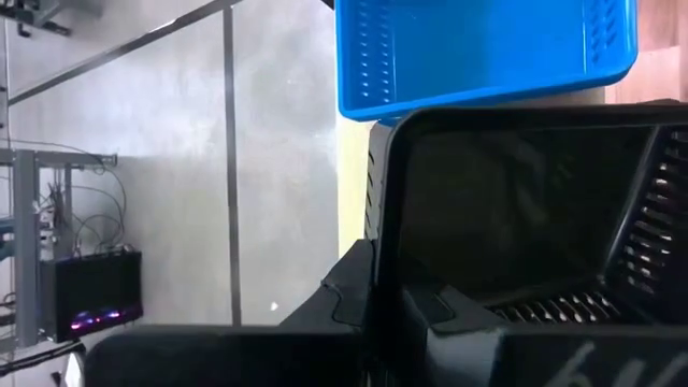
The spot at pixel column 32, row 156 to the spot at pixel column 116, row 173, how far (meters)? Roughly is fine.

0.5 m

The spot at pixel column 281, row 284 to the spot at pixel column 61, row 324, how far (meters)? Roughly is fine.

1.7 m

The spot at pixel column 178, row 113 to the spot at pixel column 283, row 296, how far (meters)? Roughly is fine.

1.3 m

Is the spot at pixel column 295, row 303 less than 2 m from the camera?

yes

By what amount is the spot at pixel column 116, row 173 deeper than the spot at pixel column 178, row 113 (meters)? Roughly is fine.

0.4 m

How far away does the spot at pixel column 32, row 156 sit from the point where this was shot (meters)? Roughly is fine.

2.4 m

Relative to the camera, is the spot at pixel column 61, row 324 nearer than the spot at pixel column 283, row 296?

no

